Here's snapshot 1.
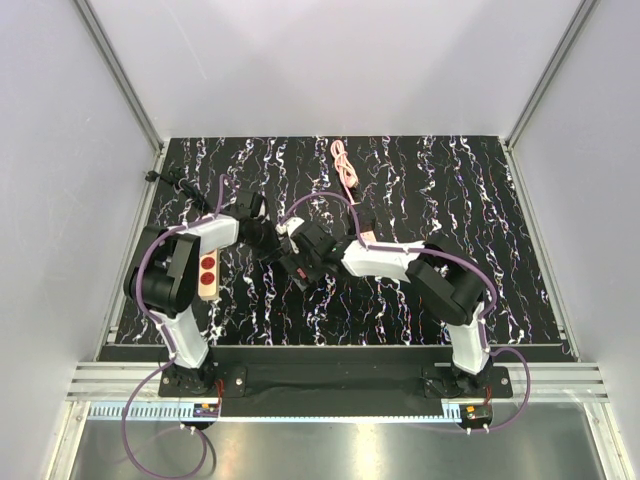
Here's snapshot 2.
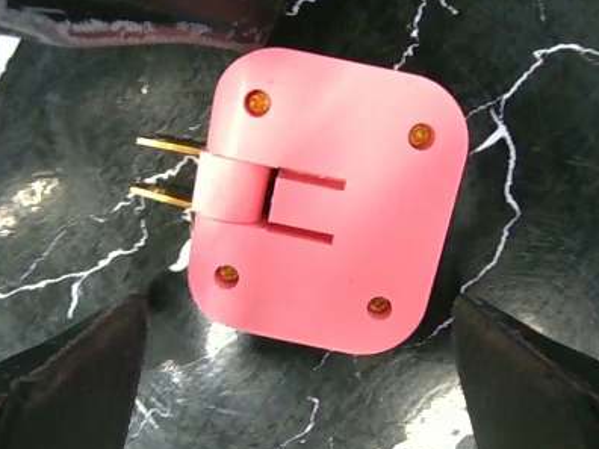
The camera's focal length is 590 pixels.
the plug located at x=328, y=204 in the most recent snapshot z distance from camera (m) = 0.130
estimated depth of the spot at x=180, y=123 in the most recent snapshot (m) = 0.145
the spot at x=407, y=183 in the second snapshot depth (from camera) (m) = 0.128
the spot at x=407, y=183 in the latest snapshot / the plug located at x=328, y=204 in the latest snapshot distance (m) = 0.018
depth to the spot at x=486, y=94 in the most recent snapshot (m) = 0.140
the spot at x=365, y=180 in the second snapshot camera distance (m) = 0.128
